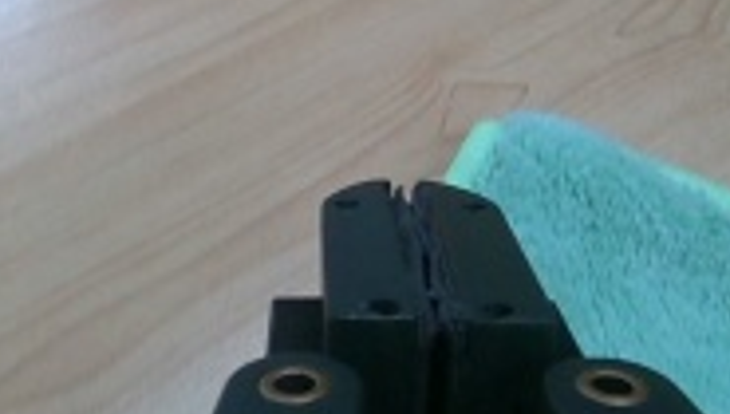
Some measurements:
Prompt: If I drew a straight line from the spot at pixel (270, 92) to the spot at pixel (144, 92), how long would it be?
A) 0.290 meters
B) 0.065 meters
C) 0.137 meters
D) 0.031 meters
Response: D)

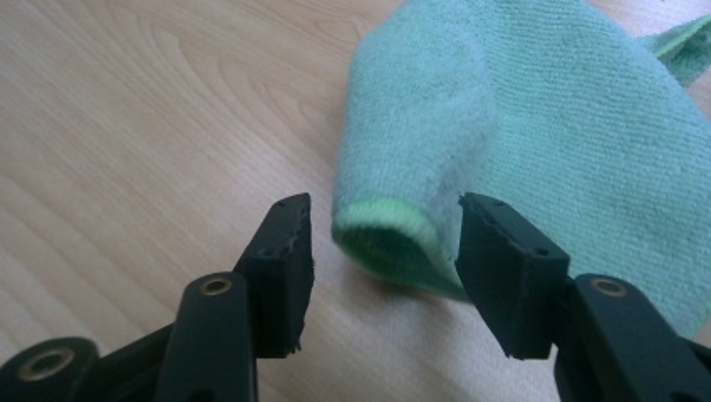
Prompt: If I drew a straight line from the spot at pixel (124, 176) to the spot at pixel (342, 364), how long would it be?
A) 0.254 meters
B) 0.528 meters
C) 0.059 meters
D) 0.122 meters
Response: D)

